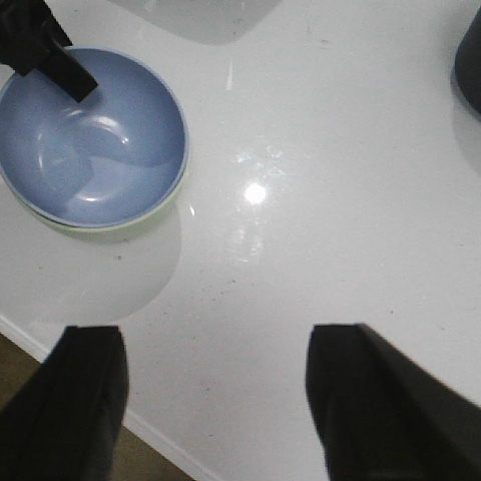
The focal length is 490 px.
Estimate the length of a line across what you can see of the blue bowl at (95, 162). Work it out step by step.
Physical size ≈ 13.3 cm
Edges: (5, 179), (175, 103)
Apparent size = √((175 - 5)² + (179 - 103)²) = 186 px
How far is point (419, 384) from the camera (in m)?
0.083
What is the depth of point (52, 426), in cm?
7.9
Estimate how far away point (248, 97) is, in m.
0.469
